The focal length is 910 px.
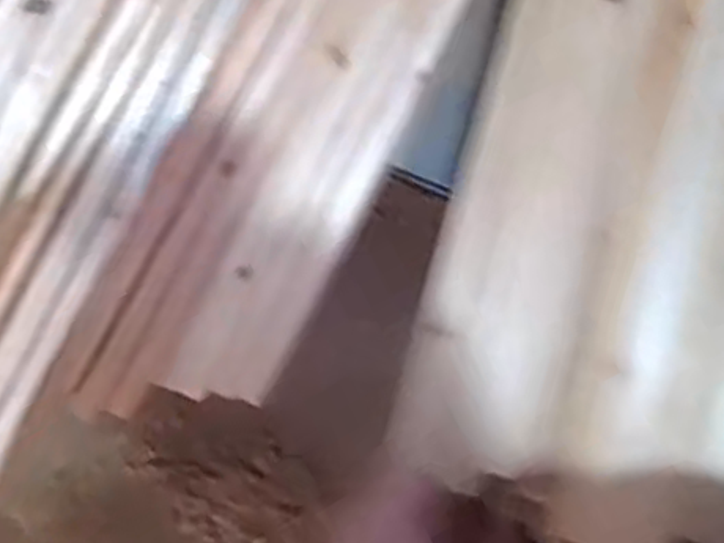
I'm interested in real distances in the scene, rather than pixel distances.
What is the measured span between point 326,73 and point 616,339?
0.848 feet

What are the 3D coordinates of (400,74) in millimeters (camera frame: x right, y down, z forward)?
(29, -134, 610)

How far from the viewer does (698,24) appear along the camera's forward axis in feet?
1.904

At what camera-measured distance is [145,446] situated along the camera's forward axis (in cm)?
143.3

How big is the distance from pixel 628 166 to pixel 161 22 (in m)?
0.311

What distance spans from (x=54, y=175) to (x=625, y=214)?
1.167 ft

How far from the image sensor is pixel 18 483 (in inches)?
56.40

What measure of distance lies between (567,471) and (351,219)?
0.214 metres

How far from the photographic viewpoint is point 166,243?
0.608m

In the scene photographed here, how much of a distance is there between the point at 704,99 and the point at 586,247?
127 mm

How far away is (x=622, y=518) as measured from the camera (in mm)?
575

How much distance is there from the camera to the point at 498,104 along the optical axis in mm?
590

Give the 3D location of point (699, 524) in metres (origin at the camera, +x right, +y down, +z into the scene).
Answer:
(0.214, 0.157, 0.568)

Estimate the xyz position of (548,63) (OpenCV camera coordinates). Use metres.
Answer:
(0.126, -0.138, 0.582)

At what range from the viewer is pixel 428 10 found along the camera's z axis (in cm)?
60.3

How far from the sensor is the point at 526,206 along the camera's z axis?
57.9cm

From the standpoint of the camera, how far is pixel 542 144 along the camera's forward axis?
22.70 inches
